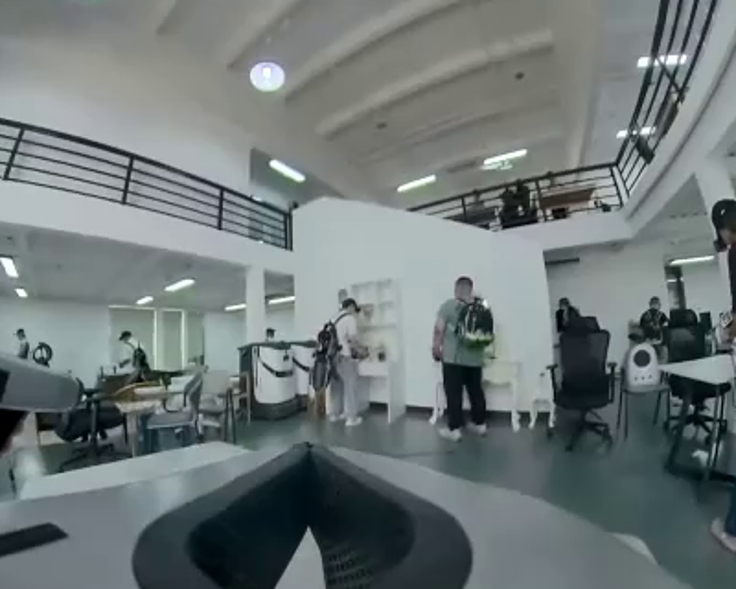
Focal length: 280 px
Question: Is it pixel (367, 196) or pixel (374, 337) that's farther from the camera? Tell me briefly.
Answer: It's pixel (367, 196).

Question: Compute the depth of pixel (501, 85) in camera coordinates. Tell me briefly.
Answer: It's about 5.00 metres away.

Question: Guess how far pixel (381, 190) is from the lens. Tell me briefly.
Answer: Approximately 8.66 metres.

